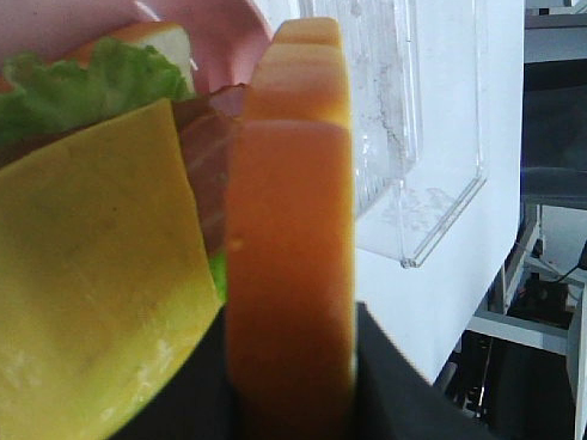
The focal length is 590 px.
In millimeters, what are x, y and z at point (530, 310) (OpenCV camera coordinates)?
(1384, 525, 3522)

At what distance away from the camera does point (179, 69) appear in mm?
193

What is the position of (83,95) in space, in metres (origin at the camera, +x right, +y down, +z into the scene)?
(-0.057, -0.034, 0.159)

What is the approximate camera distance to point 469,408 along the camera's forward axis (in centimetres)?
243.5

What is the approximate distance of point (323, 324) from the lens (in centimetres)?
7.9

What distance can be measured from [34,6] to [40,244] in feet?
0.244

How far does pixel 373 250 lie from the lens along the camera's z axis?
1.085 ft

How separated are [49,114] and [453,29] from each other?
30.6 centimetres

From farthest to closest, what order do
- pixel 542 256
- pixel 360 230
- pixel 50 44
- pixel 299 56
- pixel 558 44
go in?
pixel 542 256, pixel 558 44, pixel 360 230, pixel 50 44, pixel 299 56

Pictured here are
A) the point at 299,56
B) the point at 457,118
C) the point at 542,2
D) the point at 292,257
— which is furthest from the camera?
the point at 542,2

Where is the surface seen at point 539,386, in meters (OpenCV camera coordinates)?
(0.966, 0.652, 2.383)

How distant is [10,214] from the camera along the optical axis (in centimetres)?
13.7

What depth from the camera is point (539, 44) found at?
6.023ft

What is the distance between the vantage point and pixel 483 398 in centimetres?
238.4

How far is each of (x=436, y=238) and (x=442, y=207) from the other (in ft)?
0.126

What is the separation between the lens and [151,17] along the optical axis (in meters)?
0.204

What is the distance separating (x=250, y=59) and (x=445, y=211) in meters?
0.192

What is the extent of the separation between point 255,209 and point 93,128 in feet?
0.311

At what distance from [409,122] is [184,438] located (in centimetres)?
36.6

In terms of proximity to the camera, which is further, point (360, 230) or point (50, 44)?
point (360, 230)

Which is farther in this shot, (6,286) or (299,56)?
(6,286)

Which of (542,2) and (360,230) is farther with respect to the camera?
(542,2)

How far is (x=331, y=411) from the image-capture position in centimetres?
8.1
